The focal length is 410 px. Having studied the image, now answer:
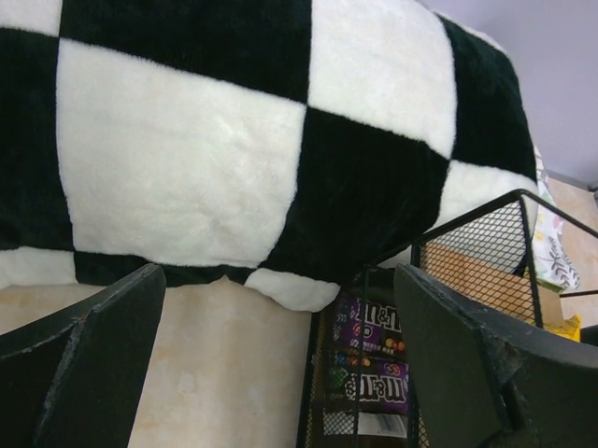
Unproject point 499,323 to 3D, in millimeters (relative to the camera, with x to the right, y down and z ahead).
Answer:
(45, 23, 94)

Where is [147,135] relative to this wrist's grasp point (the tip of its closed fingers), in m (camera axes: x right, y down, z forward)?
(-0.082, -0.072, 0.084)

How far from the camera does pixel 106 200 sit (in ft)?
0.80

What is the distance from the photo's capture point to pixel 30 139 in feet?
0.70

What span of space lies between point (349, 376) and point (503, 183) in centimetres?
23.0

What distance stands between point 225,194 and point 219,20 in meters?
0.11

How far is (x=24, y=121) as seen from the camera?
0.688ft

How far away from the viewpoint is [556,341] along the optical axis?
8.4 cm

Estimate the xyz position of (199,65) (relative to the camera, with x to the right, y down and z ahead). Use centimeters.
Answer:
(-6.1, -9.6, 24.1)

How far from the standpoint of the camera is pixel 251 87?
256 millimetres

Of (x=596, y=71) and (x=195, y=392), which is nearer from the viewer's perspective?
(x=195, y=392)

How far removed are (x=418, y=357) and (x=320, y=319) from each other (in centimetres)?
29.1

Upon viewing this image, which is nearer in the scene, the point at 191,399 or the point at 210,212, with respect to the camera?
the point at 210,212

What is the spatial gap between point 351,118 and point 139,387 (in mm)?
233

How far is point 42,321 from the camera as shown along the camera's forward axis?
0.296 feet

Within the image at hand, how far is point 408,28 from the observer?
1.116 ft

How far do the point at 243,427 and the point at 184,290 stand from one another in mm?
131

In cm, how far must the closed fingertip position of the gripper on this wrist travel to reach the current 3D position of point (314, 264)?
19.5

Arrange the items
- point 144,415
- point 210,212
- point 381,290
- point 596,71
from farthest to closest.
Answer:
point 596,71
point 381,290
point 144,415
point 210,212

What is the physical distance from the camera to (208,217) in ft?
0.91

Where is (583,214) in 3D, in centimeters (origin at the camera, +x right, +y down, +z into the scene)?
(54.9, -1.9, 80.3)

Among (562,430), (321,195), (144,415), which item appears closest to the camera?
(562,430)

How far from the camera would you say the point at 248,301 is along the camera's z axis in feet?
1.30

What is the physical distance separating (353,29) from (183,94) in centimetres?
14.5

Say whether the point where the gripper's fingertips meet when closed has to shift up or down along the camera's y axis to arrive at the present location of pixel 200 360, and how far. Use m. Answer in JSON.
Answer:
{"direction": "down", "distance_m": 0.102}

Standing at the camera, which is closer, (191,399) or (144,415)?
(144,415)

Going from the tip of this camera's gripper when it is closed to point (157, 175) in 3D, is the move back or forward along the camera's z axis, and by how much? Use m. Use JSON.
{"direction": "forward", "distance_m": 0.096}
